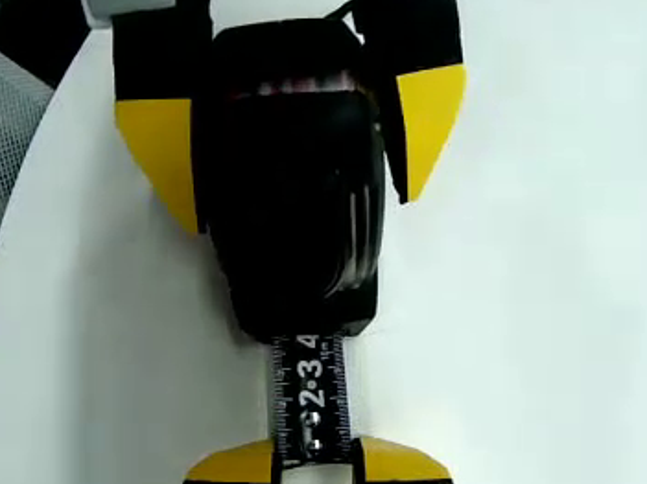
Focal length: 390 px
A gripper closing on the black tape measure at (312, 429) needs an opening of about 2.3cm.
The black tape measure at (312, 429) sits 11.0cm from the camera.
